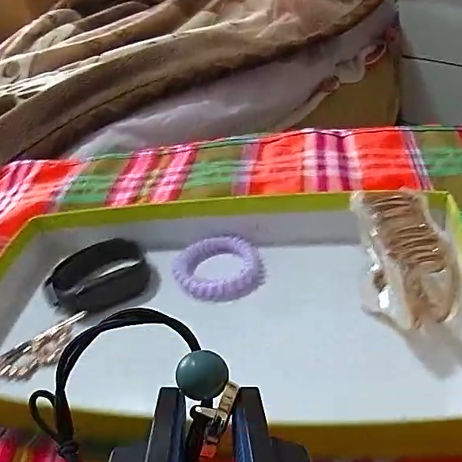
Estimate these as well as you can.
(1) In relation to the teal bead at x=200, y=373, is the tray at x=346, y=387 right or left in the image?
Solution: Right.
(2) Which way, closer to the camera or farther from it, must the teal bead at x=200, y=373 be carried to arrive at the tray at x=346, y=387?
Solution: Farther.
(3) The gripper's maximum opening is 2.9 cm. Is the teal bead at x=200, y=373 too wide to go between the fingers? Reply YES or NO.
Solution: NO.
